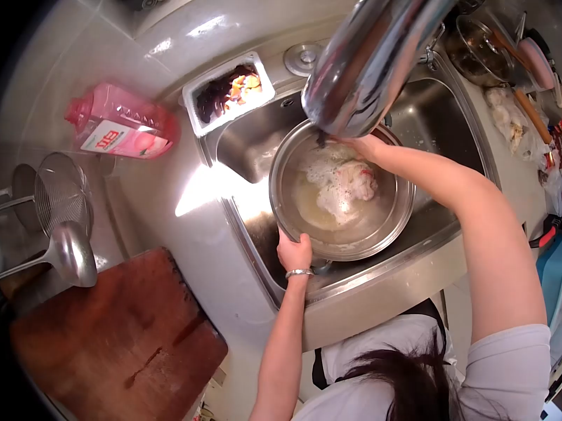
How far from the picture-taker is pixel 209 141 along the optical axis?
1.341 feet

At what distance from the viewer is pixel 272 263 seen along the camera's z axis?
0.461m

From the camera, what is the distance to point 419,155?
257 mm

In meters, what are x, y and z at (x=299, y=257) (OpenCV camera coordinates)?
(0.033, 0.086, 0.390)

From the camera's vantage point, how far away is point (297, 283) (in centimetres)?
37.8

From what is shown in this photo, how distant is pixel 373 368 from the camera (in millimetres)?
150

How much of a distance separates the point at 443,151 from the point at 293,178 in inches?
17.71

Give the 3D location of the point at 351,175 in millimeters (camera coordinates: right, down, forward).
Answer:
(184, -92, 541)

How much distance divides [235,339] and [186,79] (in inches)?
20.98

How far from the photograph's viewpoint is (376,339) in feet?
1.129

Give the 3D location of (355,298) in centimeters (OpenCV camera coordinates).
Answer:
(13.9, 17.0, 36.8)

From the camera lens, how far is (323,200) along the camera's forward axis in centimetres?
55.6

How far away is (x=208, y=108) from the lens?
0.339 meters

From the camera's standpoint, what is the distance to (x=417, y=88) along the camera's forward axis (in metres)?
0.396

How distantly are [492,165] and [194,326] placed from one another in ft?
2.448

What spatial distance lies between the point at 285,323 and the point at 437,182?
32.3cm

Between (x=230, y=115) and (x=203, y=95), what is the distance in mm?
80
